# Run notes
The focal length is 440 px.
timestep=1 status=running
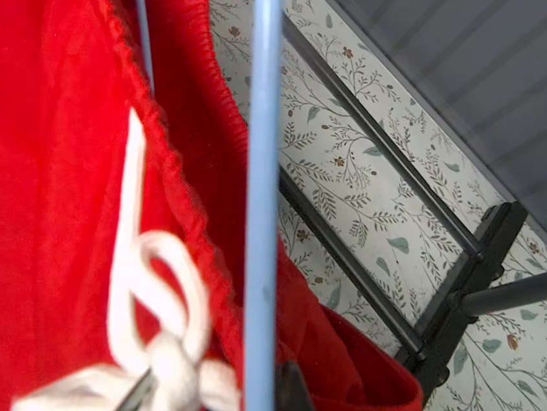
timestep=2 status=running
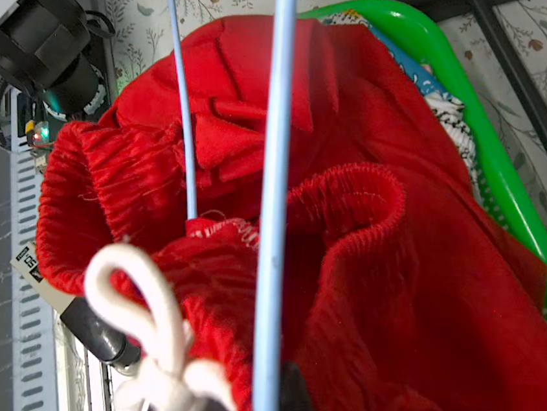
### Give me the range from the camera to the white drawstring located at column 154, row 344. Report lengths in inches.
about 3.7 in

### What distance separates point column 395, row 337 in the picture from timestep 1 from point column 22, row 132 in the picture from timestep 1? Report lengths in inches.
about 16.1 in

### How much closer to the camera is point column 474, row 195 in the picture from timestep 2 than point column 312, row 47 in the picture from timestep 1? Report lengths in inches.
9.4 in

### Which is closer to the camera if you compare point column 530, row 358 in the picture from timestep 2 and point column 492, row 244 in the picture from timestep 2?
point column 530, row 358 in the picture from timestep 2

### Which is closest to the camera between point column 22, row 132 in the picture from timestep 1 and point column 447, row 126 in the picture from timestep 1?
point column 22, row 132 in the picture from timestep 1

